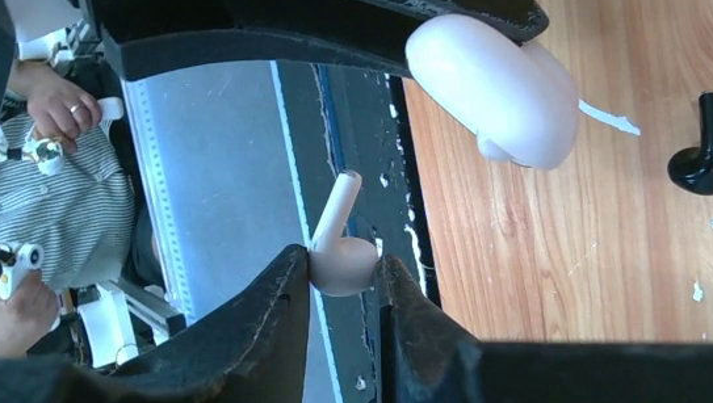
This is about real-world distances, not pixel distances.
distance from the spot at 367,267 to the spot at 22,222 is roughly 1.00 m
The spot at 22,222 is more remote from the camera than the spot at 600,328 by 0.74 m.
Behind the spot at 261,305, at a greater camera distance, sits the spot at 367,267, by 0.04 m.
